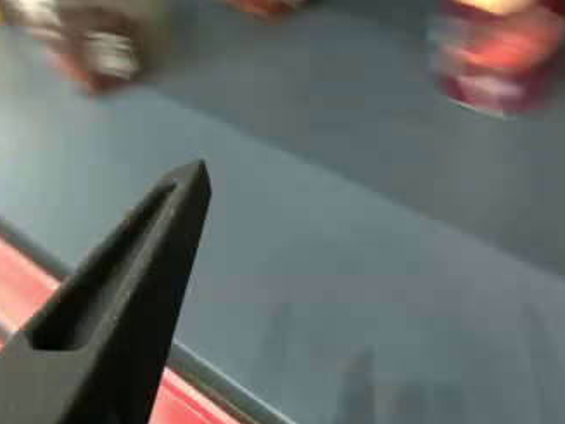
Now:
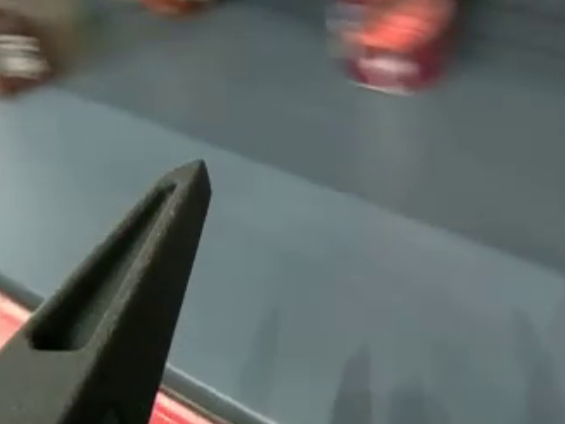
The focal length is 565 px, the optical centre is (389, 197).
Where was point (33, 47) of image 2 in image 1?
[126, 46]
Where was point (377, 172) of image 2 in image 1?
[476, 203]
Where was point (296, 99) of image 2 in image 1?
[389, 116]
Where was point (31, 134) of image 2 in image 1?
[120, 135]
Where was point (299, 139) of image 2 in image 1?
[393, 160]
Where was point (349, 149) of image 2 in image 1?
[446, 175]
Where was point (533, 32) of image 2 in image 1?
out of view
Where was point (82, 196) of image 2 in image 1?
hidden
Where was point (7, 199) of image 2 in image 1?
[94, 204]
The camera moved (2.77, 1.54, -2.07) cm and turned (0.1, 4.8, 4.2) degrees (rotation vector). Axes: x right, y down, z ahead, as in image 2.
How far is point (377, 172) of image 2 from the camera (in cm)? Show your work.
Match in image 1: (476, 203)
Lens distortion: small
With the camera's turn undone = (476, 203) rotated by (-0.1, -4.8, -4.2) degrees = (428, 199)
Shift in x = 428 − 377 = 51 px
Pixels from centre = 428 − 389 = 39 px
Depth = (focal length × move right − pixels from centre × move ahead) / shift = (565 × 2.77 − 39 × (-2.07)) / 51 = (1565.05 − (-80.73)) / 51 = 1645.78 / 51 = 32.3 cm
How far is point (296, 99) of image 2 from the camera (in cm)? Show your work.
Match in image 1: (389, 116)
Lens distortion: small
With the camera's turn undone = (389, 116) rotated by (-0.1, -4.8, -4.2) degrees = (336, 119)
Shift in x = 336 − 296 = 40 px
Pixels from centre = 336 − 389 = -53 px
Depth = (focal length × move right − pixels from centre × move ahead) / shift = (565 × 2.77 − (-53) × (-2.07)) / 40 = (1565.05 − 109.71) / 40 = 1455.34 / 40 = 36.4 cm
